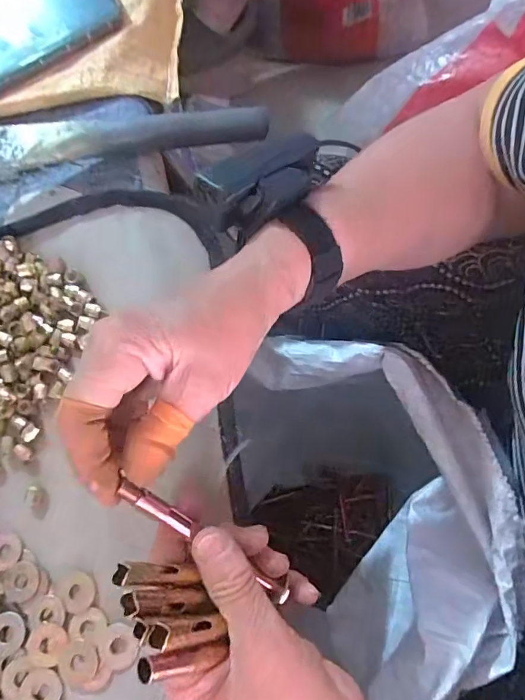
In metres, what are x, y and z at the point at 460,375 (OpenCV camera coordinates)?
(0.156, 0.021, 0.383)

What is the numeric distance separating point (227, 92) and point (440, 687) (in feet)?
3.33

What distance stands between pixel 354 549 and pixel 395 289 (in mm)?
434

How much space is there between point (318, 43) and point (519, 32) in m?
0.52

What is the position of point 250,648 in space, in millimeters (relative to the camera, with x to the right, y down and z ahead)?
(-5, 123, 188)

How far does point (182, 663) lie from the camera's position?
181mm

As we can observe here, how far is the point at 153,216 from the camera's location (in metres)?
0.34

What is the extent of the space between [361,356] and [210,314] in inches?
7.54

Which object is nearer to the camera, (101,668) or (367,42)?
(101,668)

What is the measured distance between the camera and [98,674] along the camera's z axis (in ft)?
0.79

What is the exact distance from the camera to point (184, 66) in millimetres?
914

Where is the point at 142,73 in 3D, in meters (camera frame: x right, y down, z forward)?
(-0.100, -0.227, 0.399)

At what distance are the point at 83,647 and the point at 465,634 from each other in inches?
9.12

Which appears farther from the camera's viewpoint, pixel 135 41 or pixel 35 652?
pixel 135 41

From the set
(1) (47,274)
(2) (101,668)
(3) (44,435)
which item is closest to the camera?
(2) (101,668)

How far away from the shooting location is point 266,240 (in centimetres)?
25.2

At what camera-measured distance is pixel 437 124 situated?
328 millimetres

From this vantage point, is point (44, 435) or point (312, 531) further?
point (312, 531)

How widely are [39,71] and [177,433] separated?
0.36m

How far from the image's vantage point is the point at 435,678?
0.28 metres

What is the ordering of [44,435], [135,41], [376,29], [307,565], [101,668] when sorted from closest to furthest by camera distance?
1. [101,668]
2. [44,435]
3. [135,41]
4. [307,565]
5. [376,29]

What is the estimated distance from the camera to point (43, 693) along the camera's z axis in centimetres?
23.8

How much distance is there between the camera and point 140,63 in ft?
1.31
